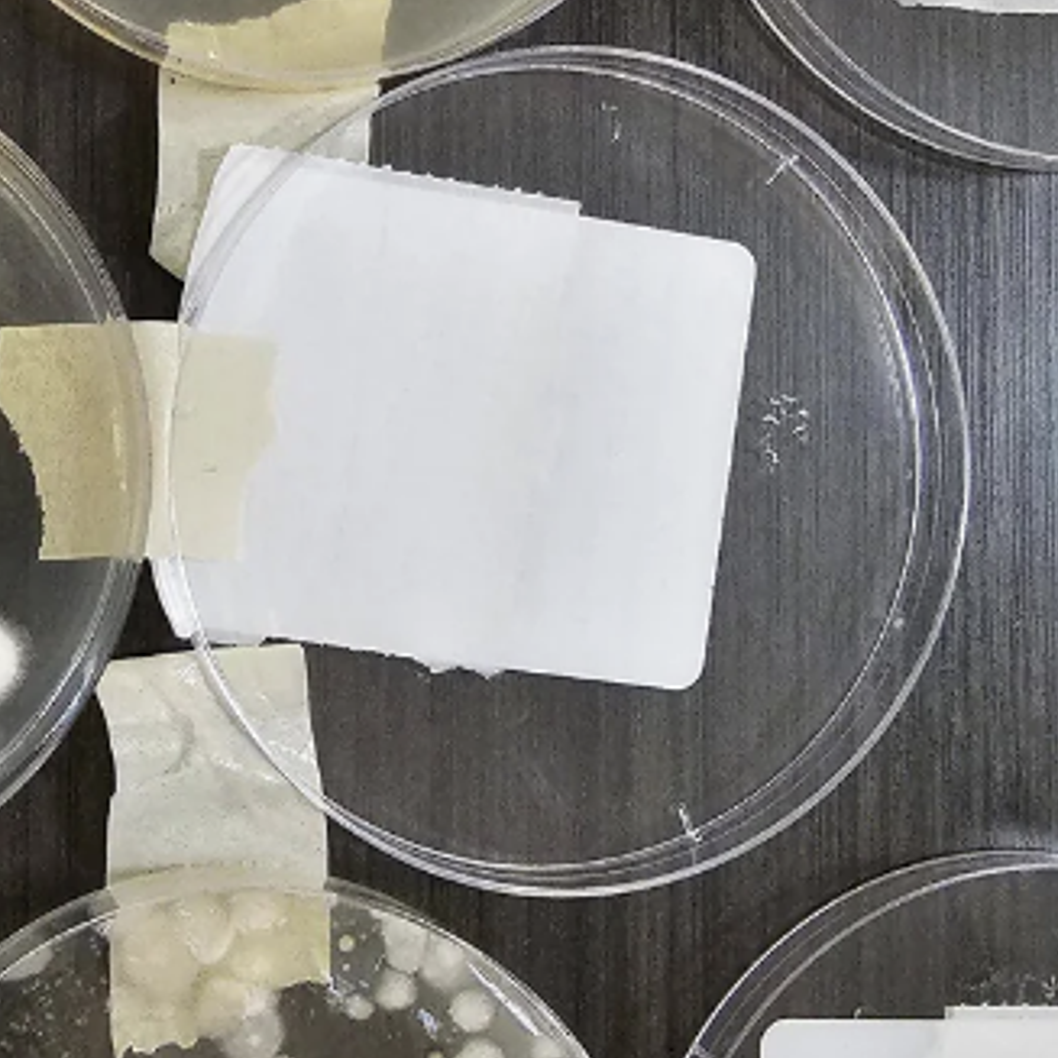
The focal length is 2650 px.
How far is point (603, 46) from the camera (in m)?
0.293
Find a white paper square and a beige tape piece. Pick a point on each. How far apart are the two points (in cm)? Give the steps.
White paper square: pixel (473, 425), depth ≈ 29.0 cm
Beige tape piece: pixel (211, 829), depth ≈ 28.8 cm
Offset across the image ≈ 5.3 cm
Depth offset = 29.0 - 28.8 = 0.2 cm
Straight-line distance = √(offset across the image² + depth offset²) = √(5.3² + 0.2²) = 5.3 cm
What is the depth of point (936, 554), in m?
0.297
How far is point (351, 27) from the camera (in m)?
0.288
